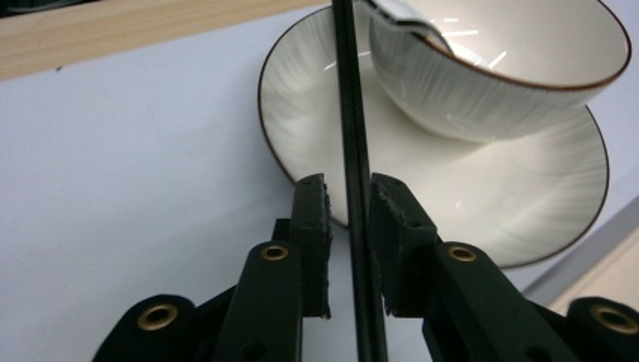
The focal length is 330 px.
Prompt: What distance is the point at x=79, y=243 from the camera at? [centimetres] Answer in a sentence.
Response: The point at x=79, y=243 appears at a camera distance of 14 cm.

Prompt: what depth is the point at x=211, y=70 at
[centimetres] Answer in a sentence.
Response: The distance between the camera and the point at x=211, y=70 comes out to 21 cm.

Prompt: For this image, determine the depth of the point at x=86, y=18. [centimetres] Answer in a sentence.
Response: The point at x=86, y=18 appears at a camera distance of 24 cm.

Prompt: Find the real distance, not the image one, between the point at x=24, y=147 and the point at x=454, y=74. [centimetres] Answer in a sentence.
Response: The direct distance between the point at x=24, y=147 and the point at x=454, y=74 works out to 21 cm.

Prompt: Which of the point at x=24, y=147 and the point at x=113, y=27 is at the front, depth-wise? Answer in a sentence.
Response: In the comparison between the point at x=24, y=147 and the point at x=113, y=27, the closer to the camera is the point at x=24, y=147.

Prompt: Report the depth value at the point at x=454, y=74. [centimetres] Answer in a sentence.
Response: From the viewpoint of this photo, the point at x=454, y=74 is 12 cm away.

